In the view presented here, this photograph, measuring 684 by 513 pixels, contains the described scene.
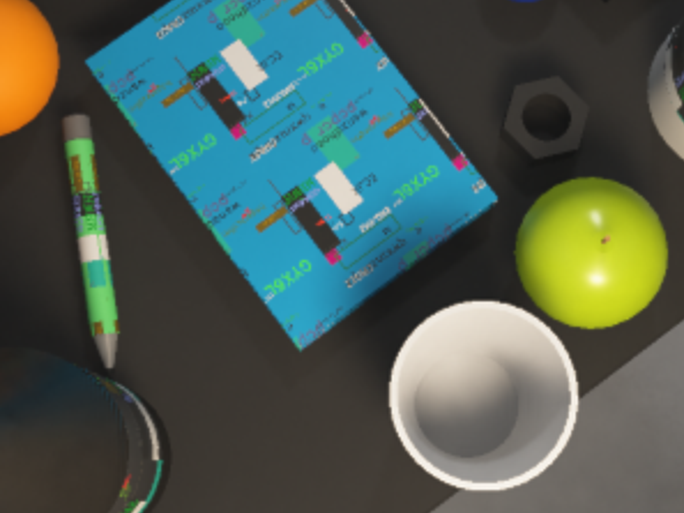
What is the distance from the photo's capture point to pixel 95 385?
0.546 m

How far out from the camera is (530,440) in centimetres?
67.7

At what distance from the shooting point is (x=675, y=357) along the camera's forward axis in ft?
4.468

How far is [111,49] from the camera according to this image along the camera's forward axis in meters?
0.729

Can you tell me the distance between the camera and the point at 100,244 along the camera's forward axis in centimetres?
72.3

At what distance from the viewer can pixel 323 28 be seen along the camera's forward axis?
28.79 inches
